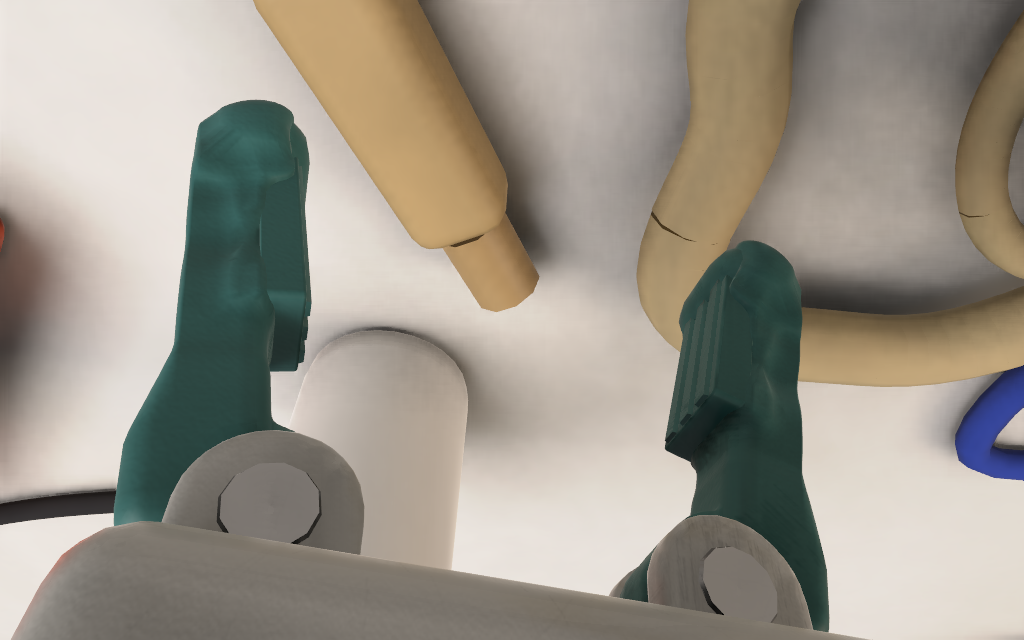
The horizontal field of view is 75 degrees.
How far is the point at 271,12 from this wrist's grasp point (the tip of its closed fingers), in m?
0.085

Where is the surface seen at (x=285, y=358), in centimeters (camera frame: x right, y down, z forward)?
(-3.1, 0.5, 9.2)

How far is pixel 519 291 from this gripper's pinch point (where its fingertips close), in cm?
10.0

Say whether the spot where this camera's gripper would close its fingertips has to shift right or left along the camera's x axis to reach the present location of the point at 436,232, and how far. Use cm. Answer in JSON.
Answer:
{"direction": "left", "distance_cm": 2.3}

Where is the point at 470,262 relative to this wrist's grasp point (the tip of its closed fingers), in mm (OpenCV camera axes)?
(-13, 0, 89)

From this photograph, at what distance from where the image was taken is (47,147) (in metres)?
0.217

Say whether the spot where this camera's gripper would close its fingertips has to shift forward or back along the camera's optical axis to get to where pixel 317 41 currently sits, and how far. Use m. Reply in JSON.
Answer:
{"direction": "forward", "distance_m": 0.038}

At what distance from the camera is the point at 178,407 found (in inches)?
2.73

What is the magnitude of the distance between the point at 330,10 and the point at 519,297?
0.104 m

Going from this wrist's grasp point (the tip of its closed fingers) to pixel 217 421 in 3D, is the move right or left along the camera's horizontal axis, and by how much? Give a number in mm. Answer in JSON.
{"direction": "left", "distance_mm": 31}

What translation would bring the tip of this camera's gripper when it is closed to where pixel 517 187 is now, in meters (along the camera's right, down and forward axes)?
(0.002, -0.026, 0.100)

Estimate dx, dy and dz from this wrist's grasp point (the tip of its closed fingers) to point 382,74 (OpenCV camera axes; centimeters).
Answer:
(-3.2, -4.3, 4.3)

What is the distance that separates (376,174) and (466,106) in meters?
0.032

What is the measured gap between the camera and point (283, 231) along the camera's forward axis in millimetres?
91

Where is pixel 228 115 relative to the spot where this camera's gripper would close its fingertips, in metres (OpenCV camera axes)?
(-0.042, -0.012, -0.023)

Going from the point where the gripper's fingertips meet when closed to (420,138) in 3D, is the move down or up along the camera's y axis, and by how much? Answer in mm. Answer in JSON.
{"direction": "up", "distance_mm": 30}

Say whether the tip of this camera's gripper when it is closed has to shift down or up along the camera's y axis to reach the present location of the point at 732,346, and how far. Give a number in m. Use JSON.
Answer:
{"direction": "down", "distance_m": 0.022}

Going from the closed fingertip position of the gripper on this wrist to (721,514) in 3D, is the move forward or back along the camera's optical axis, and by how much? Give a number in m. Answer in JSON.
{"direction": "back", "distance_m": 0.037}

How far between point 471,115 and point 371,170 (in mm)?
33

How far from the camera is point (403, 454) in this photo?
229 mm
